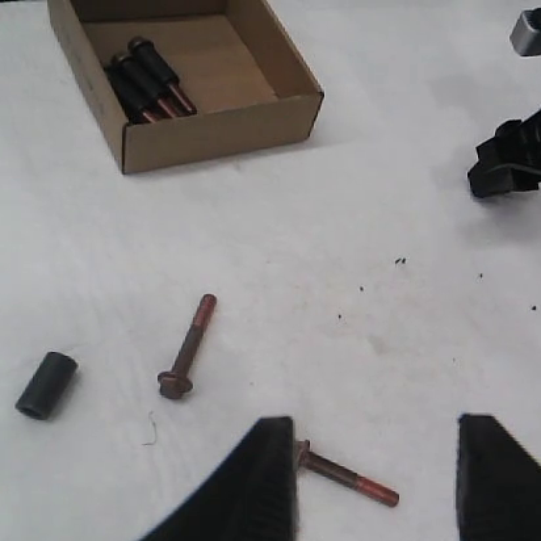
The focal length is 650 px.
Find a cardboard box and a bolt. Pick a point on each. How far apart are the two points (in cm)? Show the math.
Cardboard box: at (255, 92), depth ≈ 53.4 cm
Bolt: at (176, 384), depth ≈ 37.8 cm
Offset in the image plane ≈ 21.7 cm
Depth offset = 53.4 - 37.8 = 15.6 cm
Straight-line distance = √(offset in the image plane² + depth offset²) = √(21.7² + 15.6²) = 26.7 cm
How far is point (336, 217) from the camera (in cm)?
50.1
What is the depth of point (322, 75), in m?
0.579
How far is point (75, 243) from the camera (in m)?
0.417
